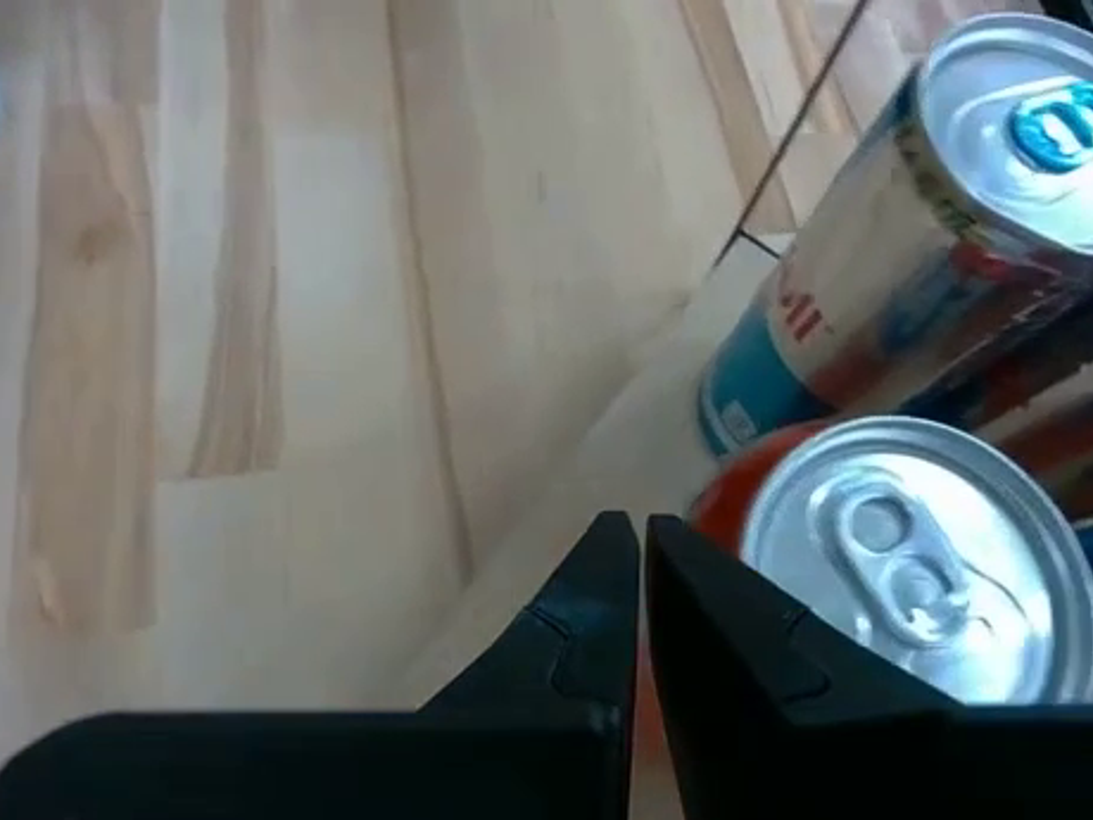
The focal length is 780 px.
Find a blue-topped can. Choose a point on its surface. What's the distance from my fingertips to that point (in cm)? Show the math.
Where the fingertips would meet: pixel (655, 553), depth ≈ 10.9 cm
Blue-topped can: pixel (1018, 186), depth ≈ 12.8 cm
Forward = object depth − fingertip depth = 12.8 − 10.9 = 1.9 cm
Right of the fingertips ≈ 6.2 cm
Down from the fingertips ≈ -5.8 cm
Total distance = √(forward² + right² + down²) = √(1.9² + 6.2² + (-5.8)²) = 8.7 cm
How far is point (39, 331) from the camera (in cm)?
27.7
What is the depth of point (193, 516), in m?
0.261
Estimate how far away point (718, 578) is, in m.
0.082
